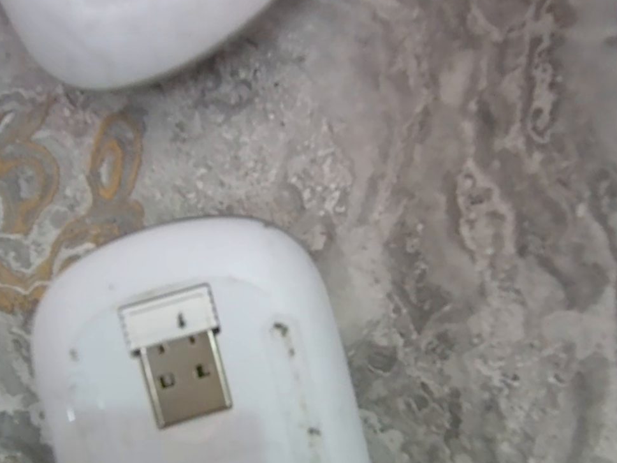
From where the picture was taken, point 508,317 is about 92 mm away.
From the viewpoint of this photo, point 352,110 is 92 mm away.
From the viewpoint of this photo, point 434,2 is 94 mm away.
